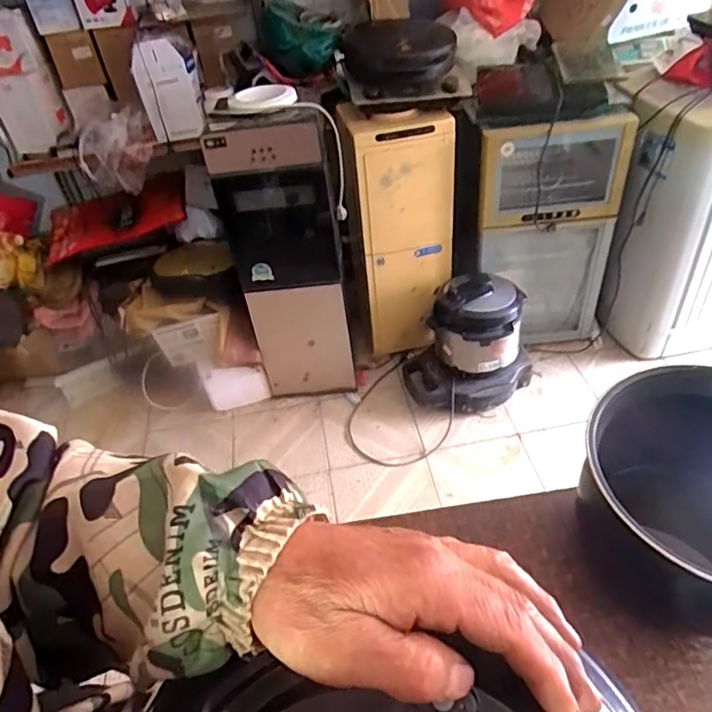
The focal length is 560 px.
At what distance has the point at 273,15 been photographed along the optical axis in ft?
5.324

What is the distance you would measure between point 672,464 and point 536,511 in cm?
15.8

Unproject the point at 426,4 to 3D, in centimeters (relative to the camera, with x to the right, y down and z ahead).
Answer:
(24.0, -119.1, 188.6)

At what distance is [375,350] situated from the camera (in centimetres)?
206.6

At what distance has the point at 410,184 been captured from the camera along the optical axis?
1.615m

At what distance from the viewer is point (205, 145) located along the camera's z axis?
4.370 feet

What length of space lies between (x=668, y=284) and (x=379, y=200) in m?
0.992

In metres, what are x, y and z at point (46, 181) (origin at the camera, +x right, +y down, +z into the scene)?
(-1.146, -0.646, 2.066)

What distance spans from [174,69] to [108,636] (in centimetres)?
168.4

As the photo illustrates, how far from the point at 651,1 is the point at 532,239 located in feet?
2.636

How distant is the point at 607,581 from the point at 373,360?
5.060 ft

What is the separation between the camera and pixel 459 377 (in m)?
1.794

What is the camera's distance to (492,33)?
1698 millimetres

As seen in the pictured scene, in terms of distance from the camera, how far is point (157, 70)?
1.615 metres

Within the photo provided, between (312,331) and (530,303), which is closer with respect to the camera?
(312,331)

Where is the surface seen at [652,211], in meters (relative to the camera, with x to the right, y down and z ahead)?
(0.878, -0.428, 1.649)

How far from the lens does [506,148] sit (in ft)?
4.954

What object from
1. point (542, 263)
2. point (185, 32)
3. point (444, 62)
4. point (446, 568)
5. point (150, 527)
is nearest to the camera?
point (446, 568)

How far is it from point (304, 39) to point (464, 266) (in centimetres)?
82.2

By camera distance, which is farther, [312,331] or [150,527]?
[312,331]

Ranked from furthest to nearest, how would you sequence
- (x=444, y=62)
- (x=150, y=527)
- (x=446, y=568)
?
(x=444, y=62) > (x=150, y=527) > (x=446, y=568)

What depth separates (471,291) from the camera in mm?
1675

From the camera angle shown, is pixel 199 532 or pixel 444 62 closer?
pixel 199 532
